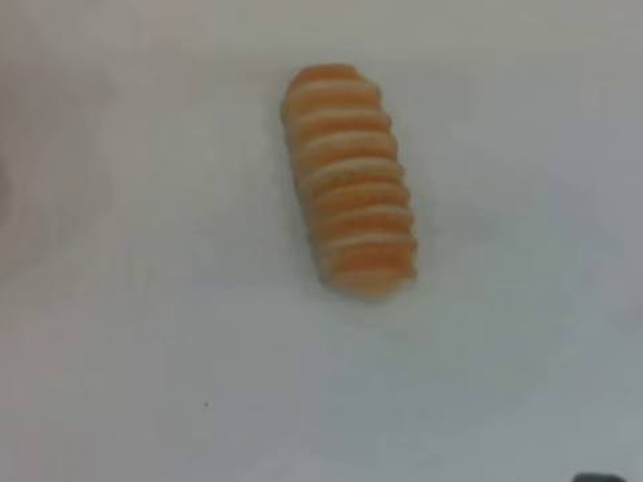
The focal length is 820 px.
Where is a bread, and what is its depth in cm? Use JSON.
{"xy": [350, 232], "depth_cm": 45.3}
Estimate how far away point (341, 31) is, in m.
0.541
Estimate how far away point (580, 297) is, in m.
0.497
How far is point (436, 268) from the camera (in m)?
0.495
